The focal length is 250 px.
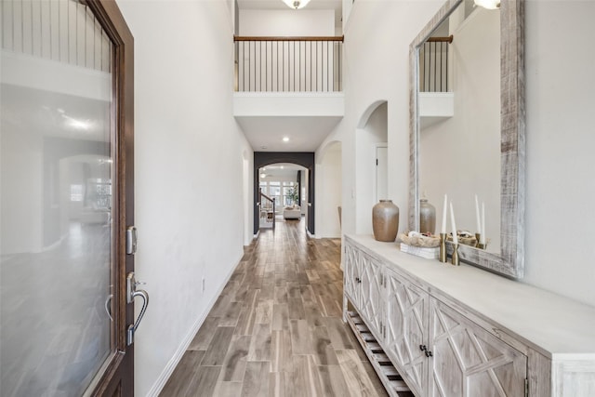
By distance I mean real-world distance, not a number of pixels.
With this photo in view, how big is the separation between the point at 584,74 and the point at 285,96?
11.8 feet

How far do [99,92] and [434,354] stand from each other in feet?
5.61

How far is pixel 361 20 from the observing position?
327 centimetres

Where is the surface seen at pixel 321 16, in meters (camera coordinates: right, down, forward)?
(0.57, -4.40, 6.01)

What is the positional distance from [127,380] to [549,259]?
5.70 ft

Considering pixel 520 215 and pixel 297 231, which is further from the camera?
pixel 297 231

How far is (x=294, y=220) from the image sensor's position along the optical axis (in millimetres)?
11773

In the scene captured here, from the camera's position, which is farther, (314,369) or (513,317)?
(314,369)

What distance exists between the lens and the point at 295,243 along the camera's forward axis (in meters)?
6.39

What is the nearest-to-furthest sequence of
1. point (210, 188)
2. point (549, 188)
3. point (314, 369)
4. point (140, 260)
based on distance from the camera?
point (549, 188), point (140, 260), point (314, 369), point (210, 188)

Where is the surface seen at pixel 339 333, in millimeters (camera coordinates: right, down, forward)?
(385, 1227, 2266)

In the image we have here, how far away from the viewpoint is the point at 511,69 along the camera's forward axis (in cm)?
112

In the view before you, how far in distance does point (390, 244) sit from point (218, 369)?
159 centimetres

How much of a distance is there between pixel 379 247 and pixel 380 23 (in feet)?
7.74

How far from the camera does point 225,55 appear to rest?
11.5 ft

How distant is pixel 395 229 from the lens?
2.10 meters

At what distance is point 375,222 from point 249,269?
8.70ft

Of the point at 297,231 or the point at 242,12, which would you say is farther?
the point at 297,231

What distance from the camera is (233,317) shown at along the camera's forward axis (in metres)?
2.53

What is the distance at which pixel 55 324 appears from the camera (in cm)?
74

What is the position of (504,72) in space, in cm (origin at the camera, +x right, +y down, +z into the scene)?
(96, -59, 116)

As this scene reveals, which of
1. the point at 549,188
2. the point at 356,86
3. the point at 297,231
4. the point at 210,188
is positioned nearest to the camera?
the point at 549,188

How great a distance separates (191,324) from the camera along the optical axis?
6.94 feet
